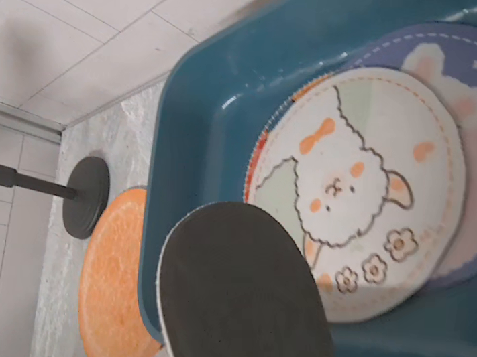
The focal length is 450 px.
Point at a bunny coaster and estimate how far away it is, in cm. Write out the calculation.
Position in the image: (354, 175)
Endpoints: (301, 91), (431, 275)
Apparent size = √((431 - 301)² + (275 - 91)²) = 225 px
Actual size ≈ 17.3 cm
Distance from the camera = focal length · actual size / apparent size = 450 · 17.3 / 225 = 34.6 cm
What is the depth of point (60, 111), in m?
0.78
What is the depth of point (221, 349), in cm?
11.7
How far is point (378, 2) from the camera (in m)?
0.31
